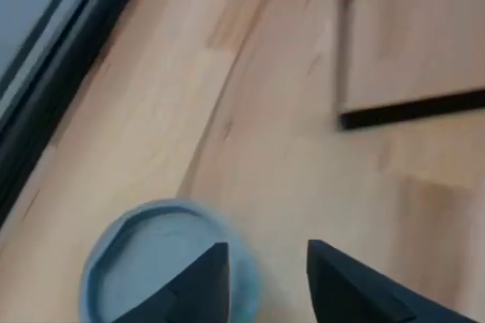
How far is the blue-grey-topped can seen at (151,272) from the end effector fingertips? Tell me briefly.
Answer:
5.3 centimetres from the fingertips.
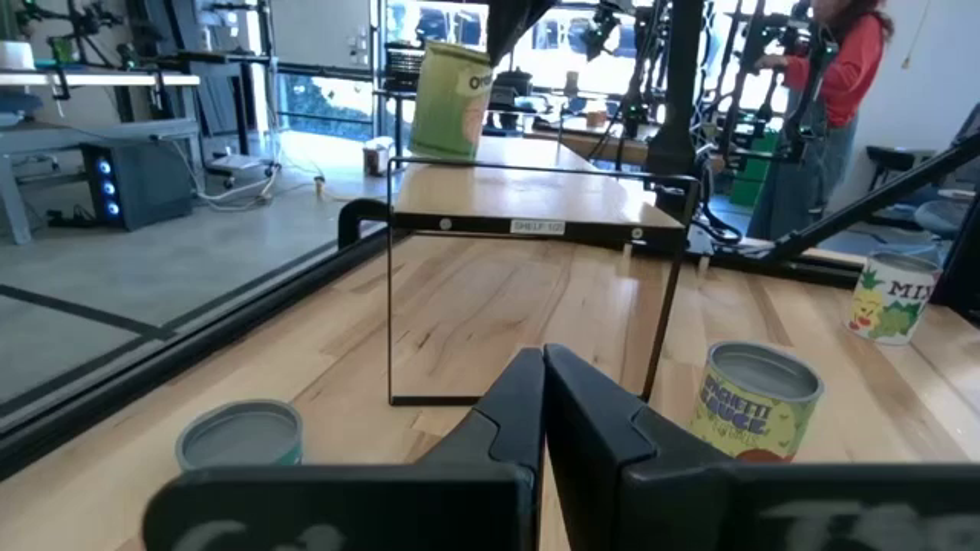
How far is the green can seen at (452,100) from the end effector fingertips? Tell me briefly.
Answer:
37.1 centimetres from the fingertips.
